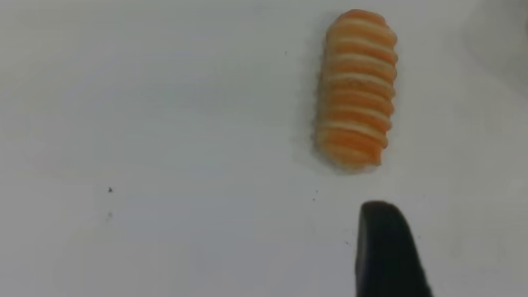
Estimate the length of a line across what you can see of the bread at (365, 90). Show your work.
Physical size ≈ 6.2 cm
Opposite edges: (319, 87), (393, 93)
Size in pixels = √((393 - 319)² + (93 - 87)²) = 74 px
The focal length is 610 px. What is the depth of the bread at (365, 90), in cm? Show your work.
Depth = focal length × physical size / size in pixels = 610 × 6.2 / 74 = 51.1 cm
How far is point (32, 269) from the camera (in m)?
0.473
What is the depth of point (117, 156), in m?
0.515
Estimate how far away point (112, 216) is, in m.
0.493
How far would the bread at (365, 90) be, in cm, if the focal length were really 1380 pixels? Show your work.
Depth = focal length × physical size / size in pixels = 1380 × 6.2 / 74 = 115.6 cm
